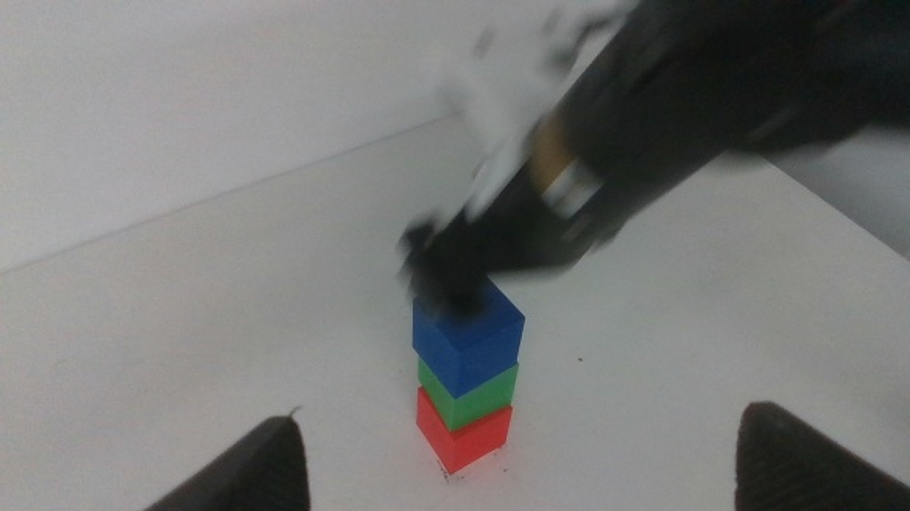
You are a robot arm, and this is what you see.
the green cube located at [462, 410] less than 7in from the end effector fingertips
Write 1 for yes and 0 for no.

0

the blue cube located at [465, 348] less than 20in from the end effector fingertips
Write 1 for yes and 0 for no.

1

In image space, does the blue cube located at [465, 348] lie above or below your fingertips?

above

